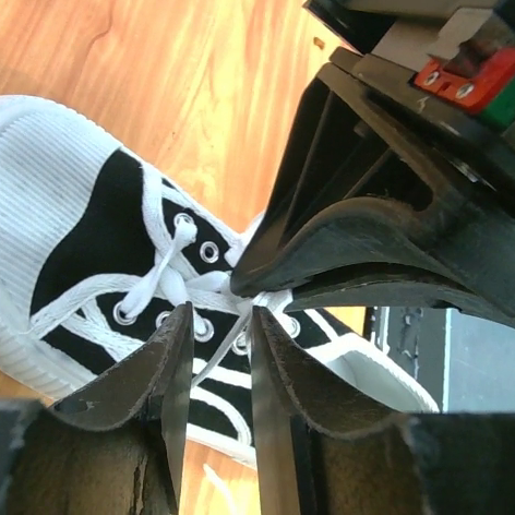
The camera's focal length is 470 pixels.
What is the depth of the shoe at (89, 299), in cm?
17.3
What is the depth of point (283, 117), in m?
0.318
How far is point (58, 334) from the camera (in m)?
0.156
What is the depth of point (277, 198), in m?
0.163
